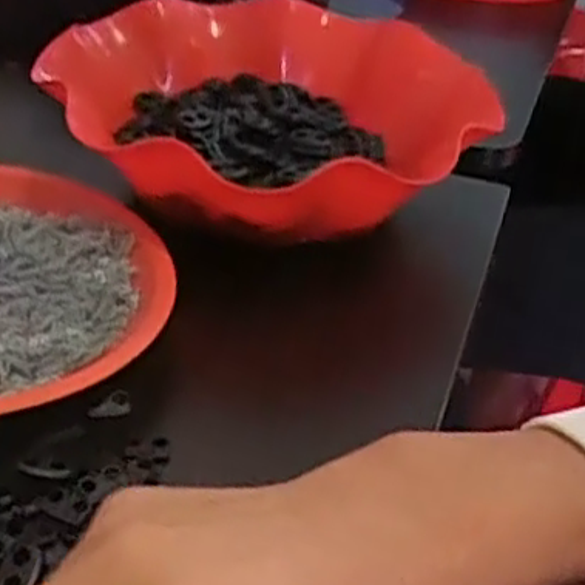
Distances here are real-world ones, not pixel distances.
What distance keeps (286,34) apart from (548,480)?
16.87 inches

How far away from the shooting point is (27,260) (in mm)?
441

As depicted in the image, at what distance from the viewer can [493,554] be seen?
0.765ft

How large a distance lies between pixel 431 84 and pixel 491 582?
1.232 ft

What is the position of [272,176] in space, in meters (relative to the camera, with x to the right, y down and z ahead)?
(-0.010, -0.054, 0.473)

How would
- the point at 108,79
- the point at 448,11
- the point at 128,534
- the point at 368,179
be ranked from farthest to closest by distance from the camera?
1. the point at 448,11
2. the point at 108,79
3. the point at 368,179
4. the point at 128,534

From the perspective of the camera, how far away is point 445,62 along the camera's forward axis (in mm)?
546

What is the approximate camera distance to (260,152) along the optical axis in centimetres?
49.2

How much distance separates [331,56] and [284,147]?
0.424 ft

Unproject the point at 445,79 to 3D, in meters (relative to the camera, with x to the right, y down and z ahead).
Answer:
(0.083, -0.114, 0.546)

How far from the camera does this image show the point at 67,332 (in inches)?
15.70

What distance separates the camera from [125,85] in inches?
22.79

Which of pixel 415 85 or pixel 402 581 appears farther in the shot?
pixel 415 85

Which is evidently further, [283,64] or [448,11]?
[448,11]

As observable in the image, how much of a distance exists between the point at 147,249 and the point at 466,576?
258 mm

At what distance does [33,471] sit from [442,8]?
2.394 ft

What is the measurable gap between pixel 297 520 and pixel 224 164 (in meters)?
0.282

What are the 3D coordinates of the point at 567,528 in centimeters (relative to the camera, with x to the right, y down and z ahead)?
(7.1, 6.1, 24.3)

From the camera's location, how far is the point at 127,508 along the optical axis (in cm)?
22.5

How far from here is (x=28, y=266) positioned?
439mm

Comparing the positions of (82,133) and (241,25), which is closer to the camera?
(82,133)

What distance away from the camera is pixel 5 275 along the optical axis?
435 mm

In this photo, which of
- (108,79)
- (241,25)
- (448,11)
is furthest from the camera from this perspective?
(448,11)
